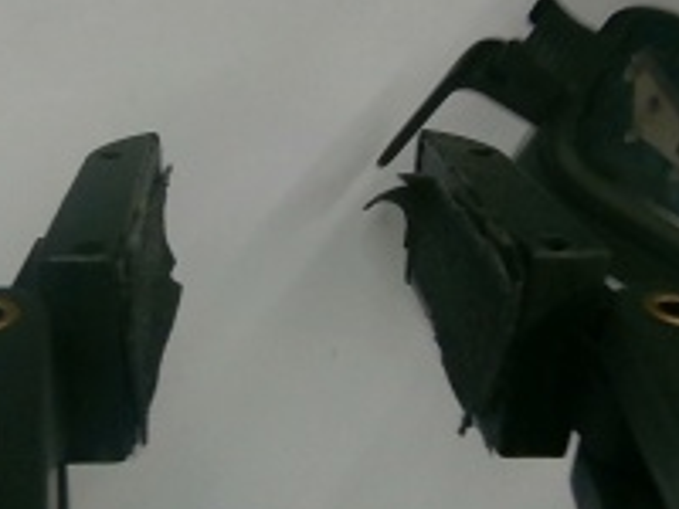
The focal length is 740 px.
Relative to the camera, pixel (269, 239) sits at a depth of 24 cm.
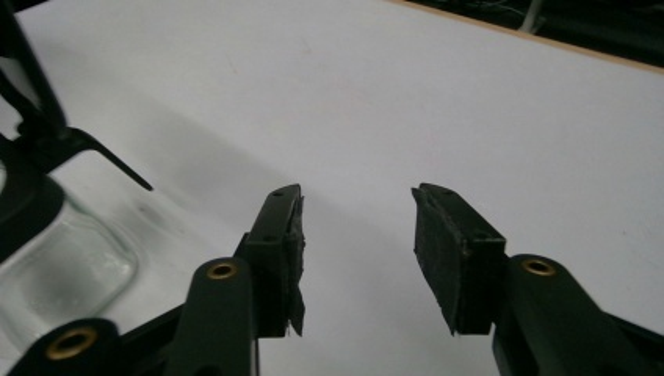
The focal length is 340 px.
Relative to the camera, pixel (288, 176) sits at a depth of 24 cm.
